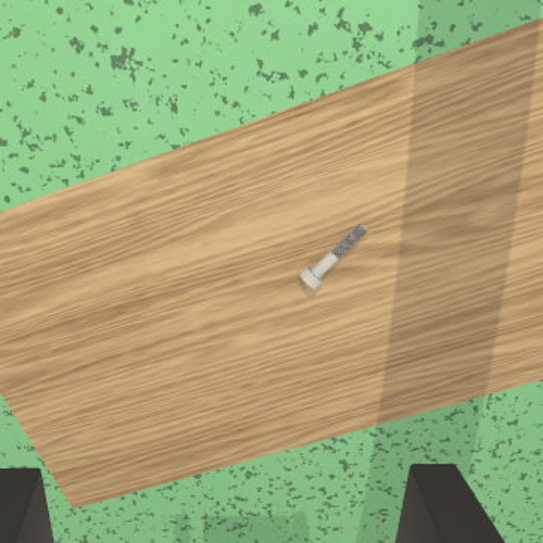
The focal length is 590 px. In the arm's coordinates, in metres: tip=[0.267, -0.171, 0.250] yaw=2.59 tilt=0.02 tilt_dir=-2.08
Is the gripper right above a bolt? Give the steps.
Bolt: at (331, 258)
Spot straight below the gripper: (214, 166)
Gap right in the picture ~ 0.076 m
Gap up in the picture ~ -0.058 m
Picture right, in the arm's axes = (cos(yaw), sin(yaw)) = (cos(2.59), sin(2.59)) = (-0.852, 0.524)
Picture up, in the arm's axes = (-sin(yaw), cos(yaw)) = (-0.524, -0.852)
Move = gap right * picture right + gap up * picture up = 0.076 * (-0.852, 0.524) + (-0.058) * (-0.524, -0.852) = (-0.034, 0.089) m
Goal = tip + move = (0.267, -0.171) + (-0.034, 0.089) = (0.233, -0.082) m
Length of the move = sqrt((-0.034)**2 + 0.089**2) = 0.095 m
Lined up (within 0.02 m)? 0.095 >= 0.02, so no
